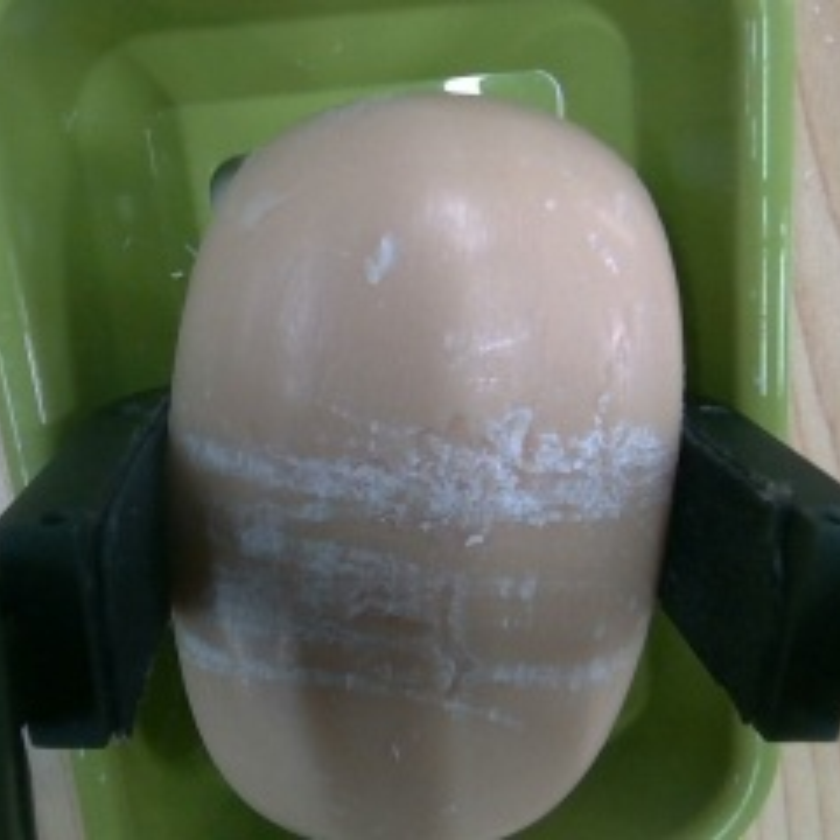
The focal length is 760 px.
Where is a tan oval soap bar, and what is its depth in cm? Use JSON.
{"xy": [425, 390], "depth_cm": 6.2}
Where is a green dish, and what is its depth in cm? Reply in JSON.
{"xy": [103, 96], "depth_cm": 9.4}
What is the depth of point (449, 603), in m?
0.066
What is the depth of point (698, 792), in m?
0.093
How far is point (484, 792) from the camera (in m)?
0.072
